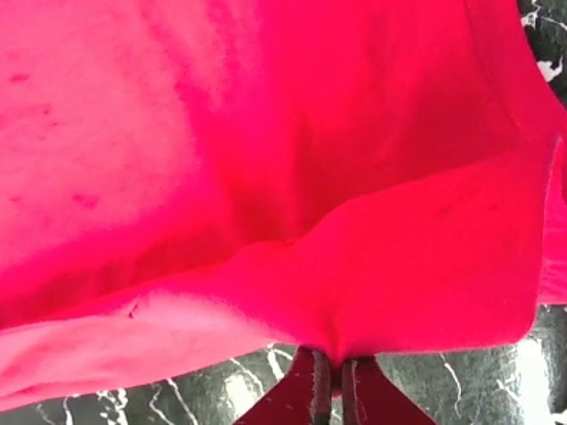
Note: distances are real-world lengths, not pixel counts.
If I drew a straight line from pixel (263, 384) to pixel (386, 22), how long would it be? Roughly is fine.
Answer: Roughly 224 millimeters in a straight line.
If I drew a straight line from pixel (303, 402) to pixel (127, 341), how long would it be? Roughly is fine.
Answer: Roughly 248 millimeters in a straight line.
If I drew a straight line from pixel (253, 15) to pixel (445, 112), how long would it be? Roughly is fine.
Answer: Roughly 89 millimeters in a straight line.
